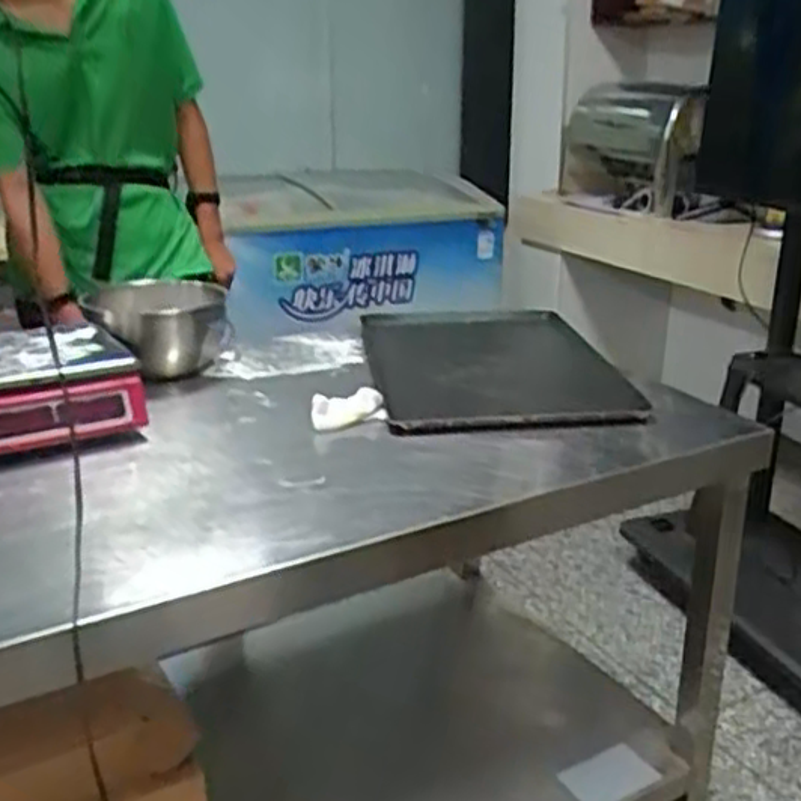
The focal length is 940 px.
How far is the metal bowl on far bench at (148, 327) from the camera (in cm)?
159.9
